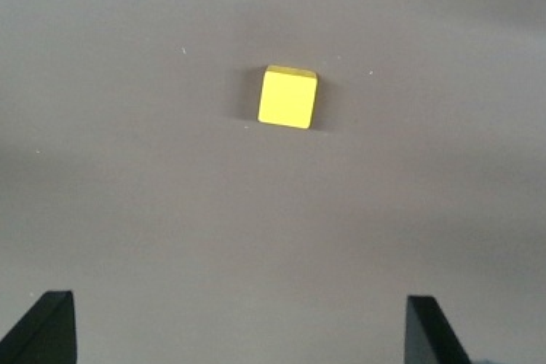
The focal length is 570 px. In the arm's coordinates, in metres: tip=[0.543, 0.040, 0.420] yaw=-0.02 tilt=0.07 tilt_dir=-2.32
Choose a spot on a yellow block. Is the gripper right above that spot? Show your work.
Yellow block: pixel (287, 98)
Where the gripper would land: (285, 102)
Offset right in the picture: about 0.002 m
Offset up in the picture: about 0.004 m
Picture right, in the arm's axes = (cos(yaw), sin(yaw)) = (cos(-0.02), sin(-0.02)) = (1.000, -0.020)
Picture up, in the arm's axes = (-sin(yaw), cos(yaw)) = (0.020, 1.000)
Move = offset right * picture right + offset up * picture up = 0.002 * (1.000, -0.020) + 0.004 * (0.020, 1.000) = (0.002, 0.004) m
Goal = tip + move = (0.543, 0.040) + (0.002, 0.004) = (0.545, 0.044) m
Distance to move = sqrt(0.002^2 + 0.004^2) = 0.004 m
Lined up (within 0.02 m)? 0.004 < 0.02, so yes
